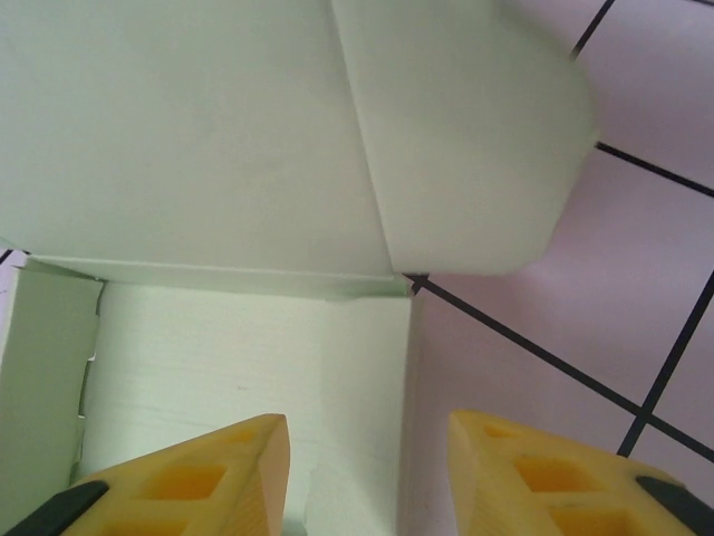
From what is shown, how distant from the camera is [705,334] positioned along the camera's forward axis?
171mm

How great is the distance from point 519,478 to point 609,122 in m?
0.201

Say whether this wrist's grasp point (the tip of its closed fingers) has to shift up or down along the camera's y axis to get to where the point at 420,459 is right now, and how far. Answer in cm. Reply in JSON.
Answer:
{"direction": "down", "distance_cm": 3.9}

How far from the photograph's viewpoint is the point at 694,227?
18.5cm

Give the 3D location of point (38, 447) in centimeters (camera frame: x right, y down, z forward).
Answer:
(-13.6, 7.4, 18.6)

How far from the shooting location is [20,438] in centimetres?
18.0

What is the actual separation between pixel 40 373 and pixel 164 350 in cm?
5.0

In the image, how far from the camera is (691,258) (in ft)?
0.594

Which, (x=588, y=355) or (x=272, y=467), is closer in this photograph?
(x=272, y=467)

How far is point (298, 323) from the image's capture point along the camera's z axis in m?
0.200

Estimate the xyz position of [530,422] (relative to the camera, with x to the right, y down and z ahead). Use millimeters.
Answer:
(68, 58, 171)

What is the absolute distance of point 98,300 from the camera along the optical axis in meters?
0.221

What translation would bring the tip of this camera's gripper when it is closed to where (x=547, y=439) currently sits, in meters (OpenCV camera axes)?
(0.030, -0.006, -0.019)

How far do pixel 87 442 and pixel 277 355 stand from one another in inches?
3.77

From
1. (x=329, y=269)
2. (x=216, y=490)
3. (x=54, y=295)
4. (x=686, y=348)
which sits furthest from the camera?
(x=54, y=295)

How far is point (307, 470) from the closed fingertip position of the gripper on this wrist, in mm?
100

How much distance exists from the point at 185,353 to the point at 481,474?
169 millimetres

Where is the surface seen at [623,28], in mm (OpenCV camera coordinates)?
(136, -125, 223)

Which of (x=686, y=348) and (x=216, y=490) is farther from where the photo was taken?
(x=686, y=348)

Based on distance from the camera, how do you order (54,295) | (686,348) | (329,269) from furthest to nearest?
(54,295), (686,348), (329,269)

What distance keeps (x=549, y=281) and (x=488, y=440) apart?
130 mm

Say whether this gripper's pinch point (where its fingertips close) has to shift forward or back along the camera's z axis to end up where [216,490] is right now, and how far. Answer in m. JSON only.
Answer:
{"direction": "back", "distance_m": 0.031}

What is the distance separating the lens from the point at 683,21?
0.716 feet

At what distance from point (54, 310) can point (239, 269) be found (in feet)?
0.332

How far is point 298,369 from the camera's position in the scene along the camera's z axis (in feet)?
0.635

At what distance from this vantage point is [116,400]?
7.99 inches
